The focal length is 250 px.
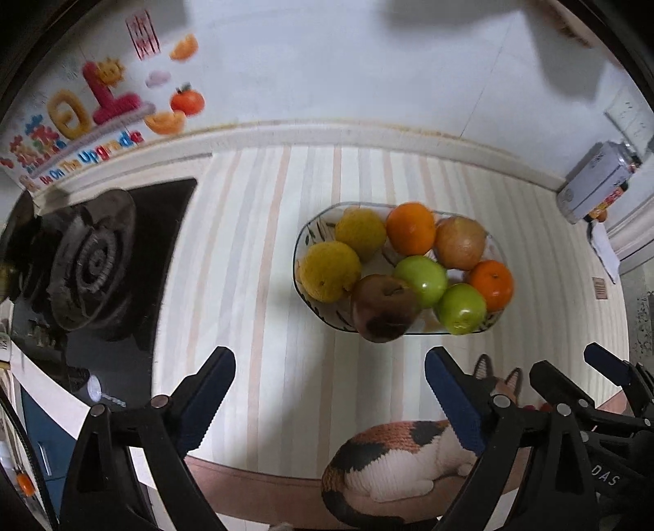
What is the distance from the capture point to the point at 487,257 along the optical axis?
294 mm

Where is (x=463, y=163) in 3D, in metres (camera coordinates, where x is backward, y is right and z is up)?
(-0.375, 0.243, 0.208)

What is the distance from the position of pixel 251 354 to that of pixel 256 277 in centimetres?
9.4

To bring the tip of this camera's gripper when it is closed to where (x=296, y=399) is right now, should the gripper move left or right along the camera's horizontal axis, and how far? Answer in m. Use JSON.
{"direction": "left", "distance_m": 0.036}

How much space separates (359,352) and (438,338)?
0.324 ft

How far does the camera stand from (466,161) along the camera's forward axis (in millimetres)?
370

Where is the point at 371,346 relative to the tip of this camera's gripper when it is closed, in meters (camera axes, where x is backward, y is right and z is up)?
(-0.143, 0.047, -0.043)

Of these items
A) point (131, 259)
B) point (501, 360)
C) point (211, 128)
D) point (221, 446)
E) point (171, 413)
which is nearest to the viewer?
point (171, 413)

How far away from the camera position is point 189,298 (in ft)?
0.944

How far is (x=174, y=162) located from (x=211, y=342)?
0.344 metres

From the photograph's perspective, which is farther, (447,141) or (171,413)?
(447,141)

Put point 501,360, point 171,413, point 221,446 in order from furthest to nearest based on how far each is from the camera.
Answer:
point 501,360
point 221,446
point 171,413

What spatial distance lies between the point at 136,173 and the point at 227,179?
242mm

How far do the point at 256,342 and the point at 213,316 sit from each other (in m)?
0.065

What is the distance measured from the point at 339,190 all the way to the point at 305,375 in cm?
25.0

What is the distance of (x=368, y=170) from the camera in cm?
35.6

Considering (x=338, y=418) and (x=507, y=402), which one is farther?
(x=338, y=418)

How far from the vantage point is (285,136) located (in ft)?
1.159

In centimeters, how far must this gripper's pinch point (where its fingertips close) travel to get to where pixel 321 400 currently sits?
15.8

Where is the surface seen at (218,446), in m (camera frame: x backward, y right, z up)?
(-0.228, -0.133, -0.202)

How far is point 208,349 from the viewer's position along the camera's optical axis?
0.268 meters

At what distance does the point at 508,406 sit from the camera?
60mm

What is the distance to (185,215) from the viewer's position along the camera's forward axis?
0.329 m

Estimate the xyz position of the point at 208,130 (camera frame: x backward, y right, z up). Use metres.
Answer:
(-0.336, -0.206, 0.251)

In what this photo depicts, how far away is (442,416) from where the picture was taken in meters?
0.245

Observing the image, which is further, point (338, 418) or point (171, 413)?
point (338, 418)

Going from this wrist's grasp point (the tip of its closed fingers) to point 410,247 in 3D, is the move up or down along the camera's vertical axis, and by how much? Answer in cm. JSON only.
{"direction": "up", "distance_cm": 6.8}
